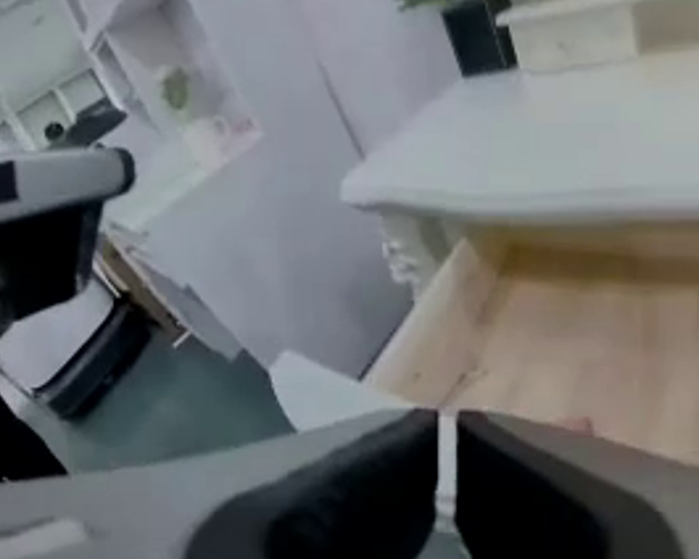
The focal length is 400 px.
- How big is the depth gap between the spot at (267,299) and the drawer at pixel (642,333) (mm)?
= 771
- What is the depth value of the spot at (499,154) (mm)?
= 365
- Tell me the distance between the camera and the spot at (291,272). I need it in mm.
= 1104
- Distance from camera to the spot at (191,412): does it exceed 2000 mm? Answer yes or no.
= No.
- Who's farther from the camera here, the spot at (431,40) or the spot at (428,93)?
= spot at (428,93)
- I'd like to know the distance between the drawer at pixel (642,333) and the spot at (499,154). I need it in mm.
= 228
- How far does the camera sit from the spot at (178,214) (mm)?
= 875
